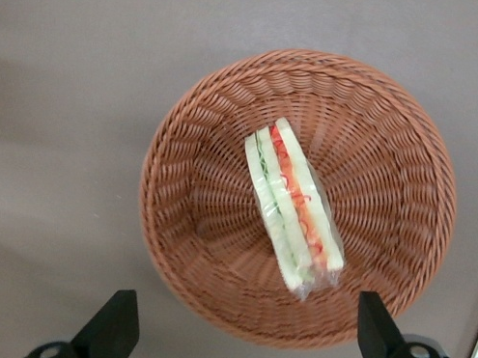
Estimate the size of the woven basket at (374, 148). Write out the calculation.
True size ≈ 28.7 cm
Opposite edges: (140, 199), (454, 199)
Apparent size = 454 − 140 = 314 px
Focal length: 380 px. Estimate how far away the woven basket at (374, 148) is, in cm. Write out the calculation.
Depth = focal length × true size ÷ apparent size = 380 × 28.7 ÷ 314 = 34.7 cm
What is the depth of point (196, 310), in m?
0.377
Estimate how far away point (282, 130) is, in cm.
33.9
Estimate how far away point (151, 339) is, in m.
0.452
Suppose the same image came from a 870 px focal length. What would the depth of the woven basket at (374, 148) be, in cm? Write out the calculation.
Depth = focal length × true size ÷ apparent size = 870 × 28.7 ÷ 314 = 79.5 cm
